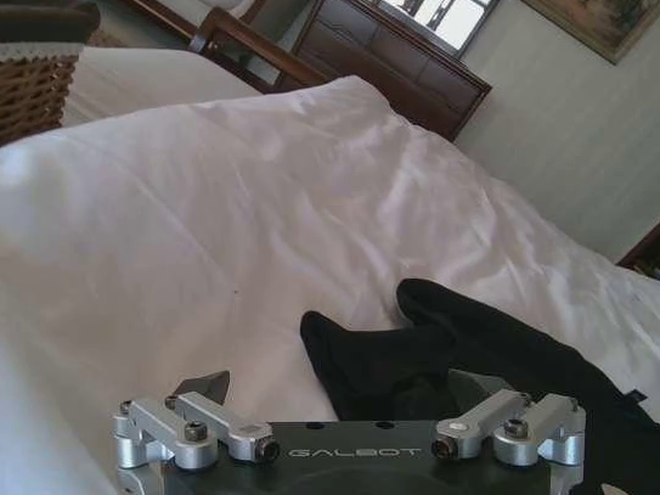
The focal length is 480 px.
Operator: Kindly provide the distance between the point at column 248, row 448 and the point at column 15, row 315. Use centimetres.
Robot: 12.2 cm
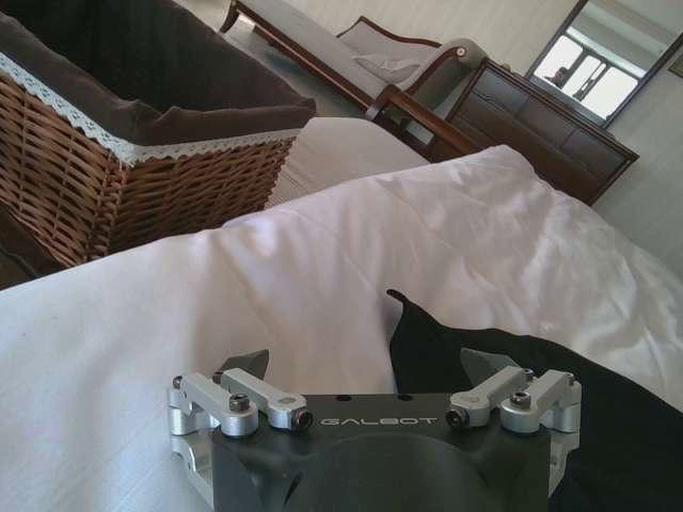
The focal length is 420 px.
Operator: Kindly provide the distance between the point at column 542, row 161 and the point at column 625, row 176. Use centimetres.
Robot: 71.5 cm
